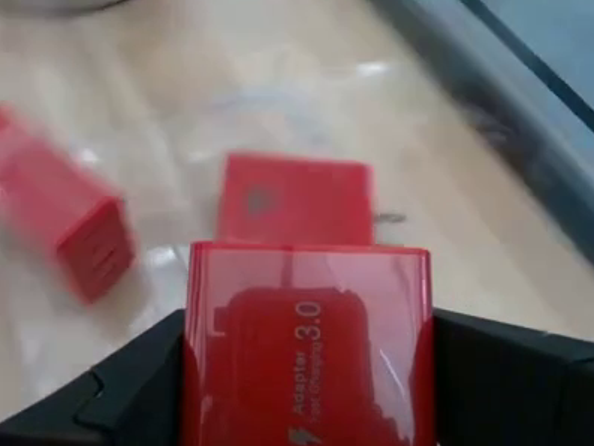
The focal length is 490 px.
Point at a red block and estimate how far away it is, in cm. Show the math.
Pixel: (56, 204)
Edge pixels: (11, 229), (74, 164)
Apparent size = √((74 − 11)² + (229 − 164)²) = 91 px
Actual size ≈ 2.8 cm
Depth = focal length × actual size ÷ apparent size = 490 × 2.8 ÷ 91 = 15.1 cm
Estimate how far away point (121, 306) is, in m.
0.18
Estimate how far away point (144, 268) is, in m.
0.19
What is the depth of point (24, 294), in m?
0.18
